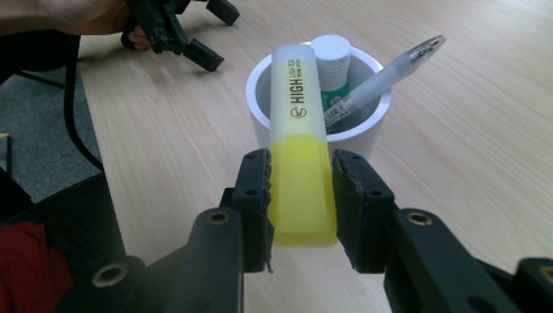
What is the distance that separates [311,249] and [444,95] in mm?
205

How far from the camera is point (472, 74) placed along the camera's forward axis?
0.964 feet

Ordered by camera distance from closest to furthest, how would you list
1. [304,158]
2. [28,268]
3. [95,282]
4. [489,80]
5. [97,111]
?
1. [95,282]
2. [304,158]
3. [28,268]
4. [489,80]
5. [97,111]

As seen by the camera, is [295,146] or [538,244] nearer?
[295,146]

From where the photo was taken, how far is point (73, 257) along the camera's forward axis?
0.293 meters

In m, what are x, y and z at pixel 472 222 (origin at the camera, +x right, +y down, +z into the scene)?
(0.146, 0.049, 0.209)

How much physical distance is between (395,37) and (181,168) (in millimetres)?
290

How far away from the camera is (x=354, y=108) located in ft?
0.561

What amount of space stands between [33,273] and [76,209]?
0.304ft

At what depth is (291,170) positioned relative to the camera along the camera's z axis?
0.330ft

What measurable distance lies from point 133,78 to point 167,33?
8.3 cm

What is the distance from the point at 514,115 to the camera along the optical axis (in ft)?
0.853

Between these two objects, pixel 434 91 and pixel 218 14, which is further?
pixel 218 14

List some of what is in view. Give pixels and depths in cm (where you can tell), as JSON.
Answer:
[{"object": "white-capped green marker", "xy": [333, 59], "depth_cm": 16.5}, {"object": "white cup", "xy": [361, 133], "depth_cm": 14.9}, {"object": "clear pen", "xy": [384, 74]}, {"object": "yellow highlighter", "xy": [300, 140], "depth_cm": 11.4}]

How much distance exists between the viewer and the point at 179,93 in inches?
12.55

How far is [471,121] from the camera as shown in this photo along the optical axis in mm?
260

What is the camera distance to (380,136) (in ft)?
0.856

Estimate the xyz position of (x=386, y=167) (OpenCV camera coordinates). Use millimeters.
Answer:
(95, 10, 242)
